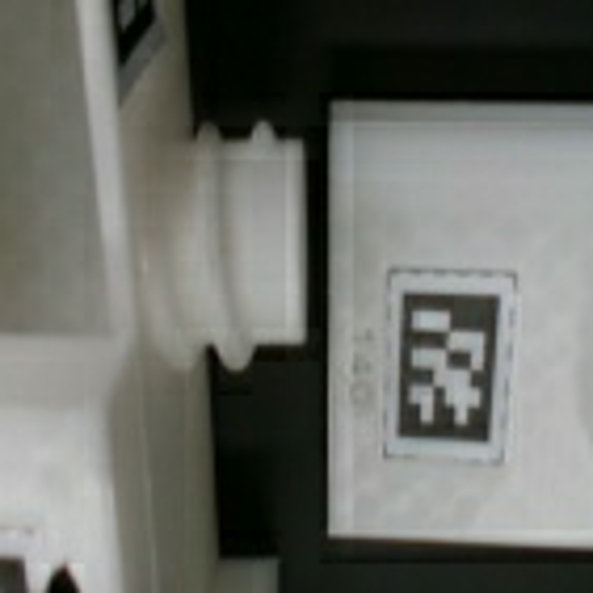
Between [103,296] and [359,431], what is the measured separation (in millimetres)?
61

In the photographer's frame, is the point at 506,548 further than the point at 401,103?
Yes

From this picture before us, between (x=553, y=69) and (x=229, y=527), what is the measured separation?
0.097 metres

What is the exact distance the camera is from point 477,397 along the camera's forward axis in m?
0.141

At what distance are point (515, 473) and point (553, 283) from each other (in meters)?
0.026

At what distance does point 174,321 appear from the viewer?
11.1 centimetres

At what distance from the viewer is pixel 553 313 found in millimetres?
135

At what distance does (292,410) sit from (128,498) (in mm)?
60

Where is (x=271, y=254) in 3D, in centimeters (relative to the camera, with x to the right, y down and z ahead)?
(-0.4, -0.4, 10.8)

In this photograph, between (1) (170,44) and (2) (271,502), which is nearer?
(1) (170,44)

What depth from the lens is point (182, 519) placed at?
134 millimetres

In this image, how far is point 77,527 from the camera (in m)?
0.101

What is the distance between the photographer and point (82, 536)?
101 mm

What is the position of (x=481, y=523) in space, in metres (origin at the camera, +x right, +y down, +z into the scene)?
(0.042, 0.029, 0.148)

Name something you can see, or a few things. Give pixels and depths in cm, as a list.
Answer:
- round peg (237, 237): 10.8 cm
- flat white tagged panel (523, 351): 13.8 cm

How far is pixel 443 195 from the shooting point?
0.131 metres

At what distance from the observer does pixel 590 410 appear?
0.139 metres
